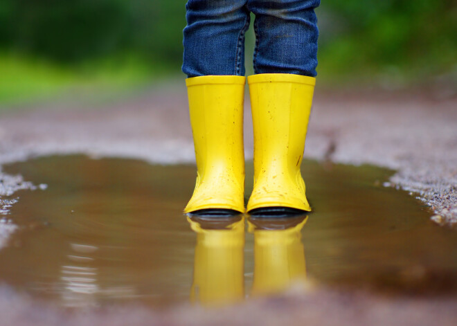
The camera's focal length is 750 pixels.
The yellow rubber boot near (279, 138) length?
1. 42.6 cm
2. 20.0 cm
2.
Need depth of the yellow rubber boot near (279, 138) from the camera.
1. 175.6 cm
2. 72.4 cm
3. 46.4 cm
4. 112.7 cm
4.
